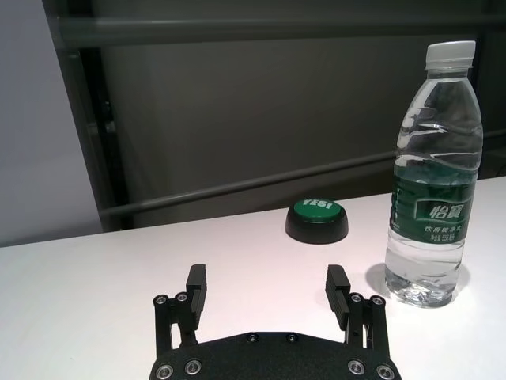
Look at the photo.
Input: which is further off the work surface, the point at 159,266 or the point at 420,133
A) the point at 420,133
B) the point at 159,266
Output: A)
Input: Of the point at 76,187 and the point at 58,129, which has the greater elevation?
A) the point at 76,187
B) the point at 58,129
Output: B)
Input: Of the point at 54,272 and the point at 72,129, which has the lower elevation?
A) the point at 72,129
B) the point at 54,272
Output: B)
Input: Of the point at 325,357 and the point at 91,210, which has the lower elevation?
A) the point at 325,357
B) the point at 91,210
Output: B)
